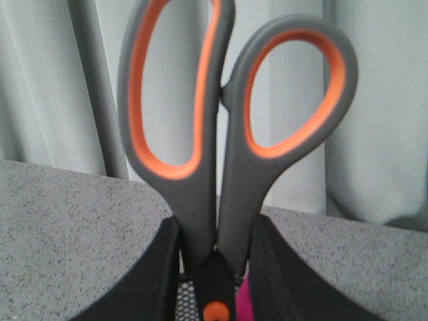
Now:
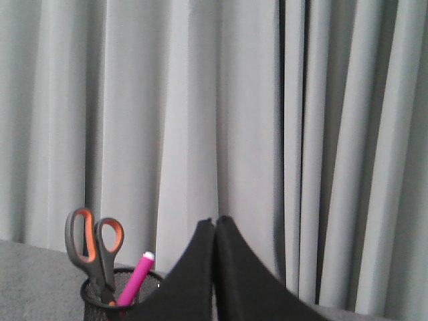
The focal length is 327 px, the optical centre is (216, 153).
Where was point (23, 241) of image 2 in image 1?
[23, 157]
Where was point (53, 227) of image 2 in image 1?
[53, 138]
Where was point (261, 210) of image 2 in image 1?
[406, 89]
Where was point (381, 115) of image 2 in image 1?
out of view
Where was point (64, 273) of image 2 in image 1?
[80, 212]
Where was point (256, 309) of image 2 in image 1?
on the gripper
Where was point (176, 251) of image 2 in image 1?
hidden
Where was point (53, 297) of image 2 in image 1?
[65, 264]
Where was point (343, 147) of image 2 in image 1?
out of view
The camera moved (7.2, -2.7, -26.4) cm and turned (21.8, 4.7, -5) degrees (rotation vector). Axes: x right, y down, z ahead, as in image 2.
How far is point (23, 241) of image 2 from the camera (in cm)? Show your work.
Match in image 1: (23, 157)
Lens distortion: small
Without the rotation = (23, 157) rotated by (-21.8, -4.7, 5) degrees = (-37, 271)
Shift in x = -37 - 23 = -60 px
Pixels from centre = -37 - 216 = -253 px
Depth = (focal length * move right - pixels from centre * move ahead) / shift = (327 * 7.2 - (-253) * (-26.4)) / (-60) = (2354.4 - 6679.2) / (-60) = -4324.8 / (-60) = 72.1 cm
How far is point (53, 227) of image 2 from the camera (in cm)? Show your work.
Match in image 1: (53, 138)
Lens distortion: small
Without the rotation = (53, 138) rotated by (-21.8, -4.7, 5) degrees = (5, 252)
Shift in x = 5 - 53 = -48 px
Pixels from centre = 5 - 216 = -211 px
Depth = (focal length * move right - pixels from centre * move ahead) / shift = (327 * 7.2 - (-211) * (-26.4)) / (-48) = (2354.4 - 5570.4) / (-48) = -3216 / (-48) = 67.0 cm
